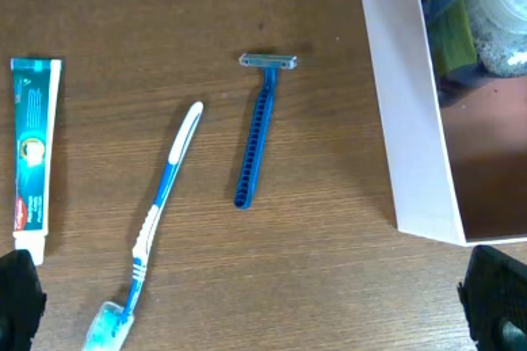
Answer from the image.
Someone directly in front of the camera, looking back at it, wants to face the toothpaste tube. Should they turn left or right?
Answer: right
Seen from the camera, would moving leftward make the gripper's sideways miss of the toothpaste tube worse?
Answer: no
